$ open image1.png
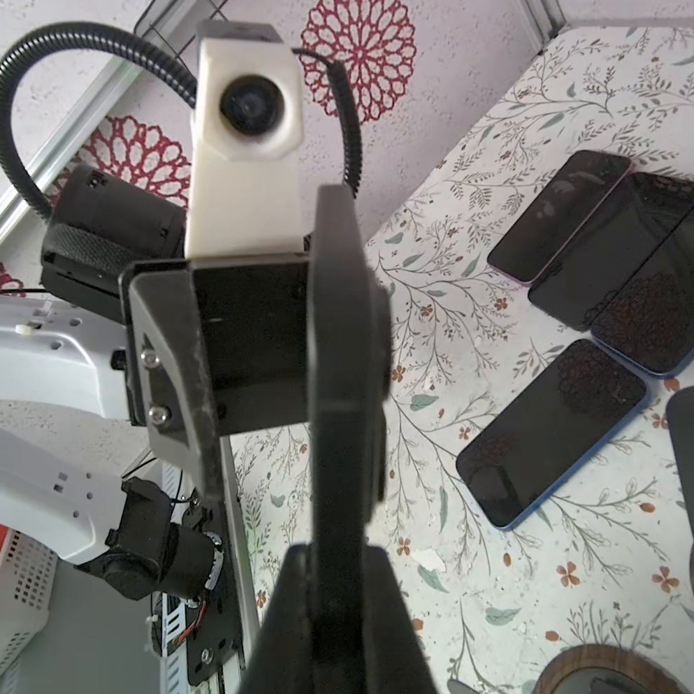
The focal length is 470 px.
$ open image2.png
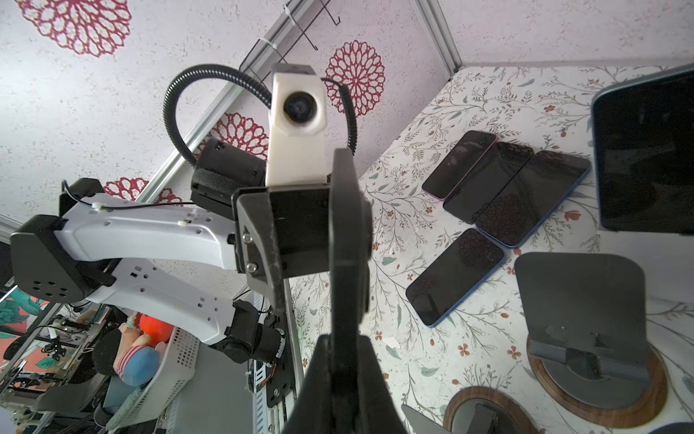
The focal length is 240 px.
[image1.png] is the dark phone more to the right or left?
right
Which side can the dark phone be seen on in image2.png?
right
